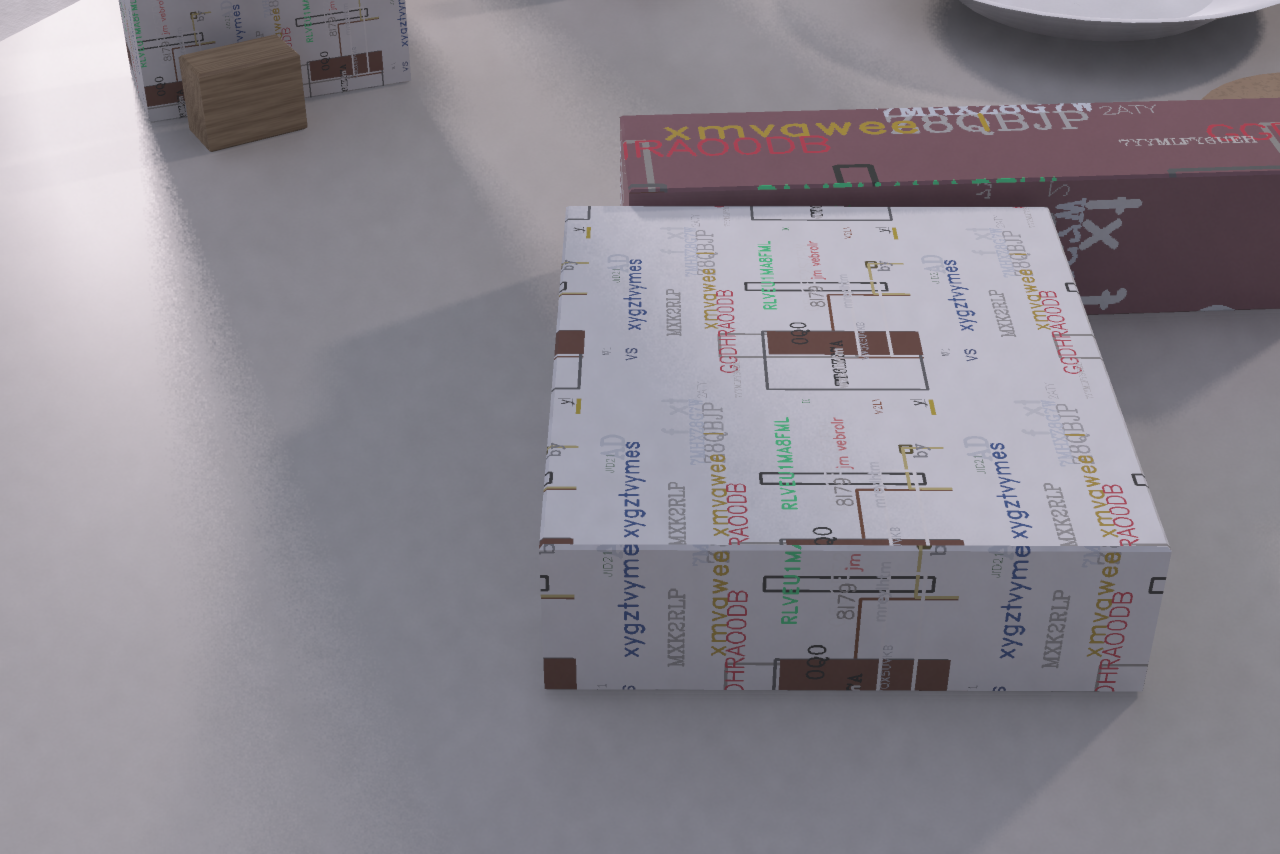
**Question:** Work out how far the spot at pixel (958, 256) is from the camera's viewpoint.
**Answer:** Around 47 cm

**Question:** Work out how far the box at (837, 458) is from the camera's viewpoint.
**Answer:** Around 40 cm

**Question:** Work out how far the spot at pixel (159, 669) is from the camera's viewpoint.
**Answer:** Around 40 cm

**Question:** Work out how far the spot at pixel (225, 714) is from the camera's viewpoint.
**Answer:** Around 39 cm

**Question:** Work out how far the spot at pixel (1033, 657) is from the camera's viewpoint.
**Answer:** Around 39 cm

